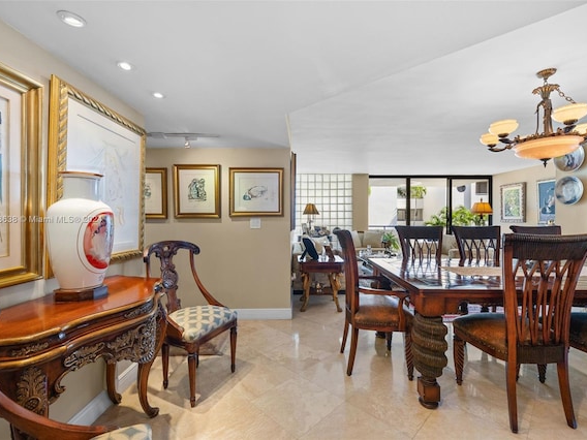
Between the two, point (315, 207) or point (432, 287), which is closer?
point (432, 287)

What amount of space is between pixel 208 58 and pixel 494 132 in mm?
2310

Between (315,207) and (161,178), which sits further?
(315,207)

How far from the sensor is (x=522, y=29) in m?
1.56

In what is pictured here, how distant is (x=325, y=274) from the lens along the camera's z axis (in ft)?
12.7

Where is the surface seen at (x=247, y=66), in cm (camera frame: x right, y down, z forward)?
(-25, -85, 155)

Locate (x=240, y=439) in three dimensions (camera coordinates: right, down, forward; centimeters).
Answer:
(-29, 119, 153)

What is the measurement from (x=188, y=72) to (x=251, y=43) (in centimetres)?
49

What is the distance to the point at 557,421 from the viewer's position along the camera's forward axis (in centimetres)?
159

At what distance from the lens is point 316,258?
374cm

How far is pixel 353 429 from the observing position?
1.57 meters

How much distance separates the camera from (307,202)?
7520 mm

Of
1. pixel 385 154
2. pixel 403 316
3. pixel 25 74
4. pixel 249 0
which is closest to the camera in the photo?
pixel 249 0

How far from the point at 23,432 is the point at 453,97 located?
10.9 feet

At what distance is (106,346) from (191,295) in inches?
89.5

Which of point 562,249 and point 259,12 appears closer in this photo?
point 259,12

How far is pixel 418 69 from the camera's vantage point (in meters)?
2.02

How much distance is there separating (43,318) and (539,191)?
25.1 feet

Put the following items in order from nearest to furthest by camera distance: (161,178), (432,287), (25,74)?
(25,74) < (432,287) < (161,178)

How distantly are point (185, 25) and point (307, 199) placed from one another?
639cm

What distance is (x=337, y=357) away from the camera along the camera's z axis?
2.38m

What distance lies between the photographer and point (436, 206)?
7.84 m

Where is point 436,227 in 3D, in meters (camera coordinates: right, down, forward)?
(1.48, 0.08, 2.84)
